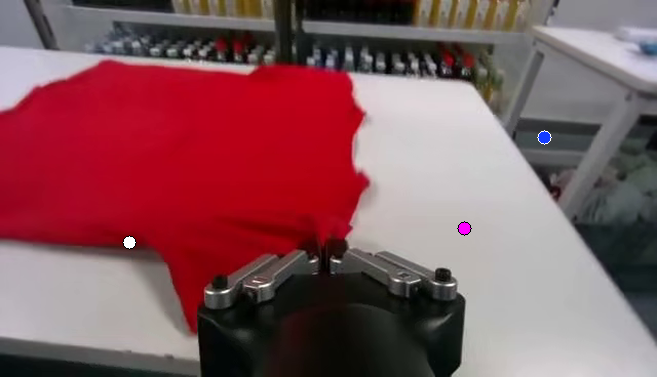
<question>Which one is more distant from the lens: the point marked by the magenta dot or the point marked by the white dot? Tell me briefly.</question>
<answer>Looks like the point marked by the magenta dot.</answer>
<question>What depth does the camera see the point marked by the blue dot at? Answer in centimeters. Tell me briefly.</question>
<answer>I'd say 212.6 centimeters.</answer>
